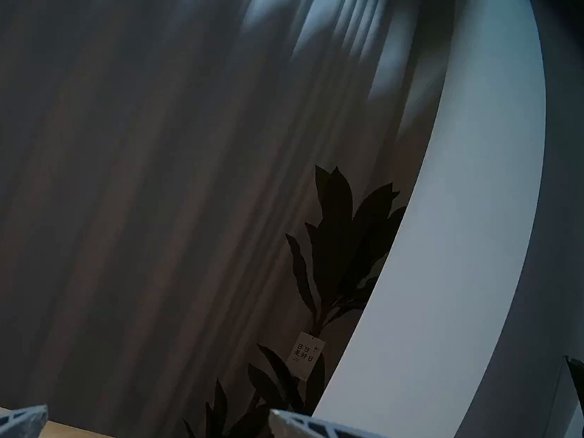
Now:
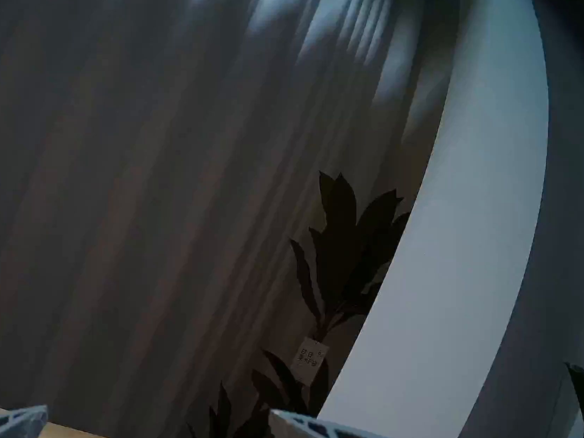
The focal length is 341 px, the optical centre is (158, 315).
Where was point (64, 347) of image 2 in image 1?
[58, 344]
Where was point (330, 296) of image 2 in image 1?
[326, 291]
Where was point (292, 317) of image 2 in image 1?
[288, 313]
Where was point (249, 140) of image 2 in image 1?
[244, 134]
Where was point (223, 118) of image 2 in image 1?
[218, 111]
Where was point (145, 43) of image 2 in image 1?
[139, 36]
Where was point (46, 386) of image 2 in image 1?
[41, 383]
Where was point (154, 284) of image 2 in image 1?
[149, 279]
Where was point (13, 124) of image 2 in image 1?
[5, 117]
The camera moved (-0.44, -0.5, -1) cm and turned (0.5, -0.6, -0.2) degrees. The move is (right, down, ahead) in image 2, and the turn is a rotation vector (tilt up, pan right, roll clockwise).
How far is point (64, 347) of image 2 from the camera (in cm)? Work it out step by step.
Match in image 1: (58, 344)
Lens distortion: small
Corrected for the turn = (58, 344) rotated by (-0.5, 0.6, 0.2) degrees = (62, 347)
Shift in x = 62 - 64 = -2 px, too small to triangulate
Depth by eye ≈ 108.1 cm
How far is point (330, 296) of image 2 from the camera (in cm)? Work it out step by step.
Match in image 1: (326, 291)
Lens distortion: small
Corrected for the turn = (326, 291) rotated by (-0.5, 0.6, 0.2) degrees = (330, 294)
Shift in y = 294 - 296 = -2 px, too small to triangulate
Depth by eye ≈ 97.5 cm
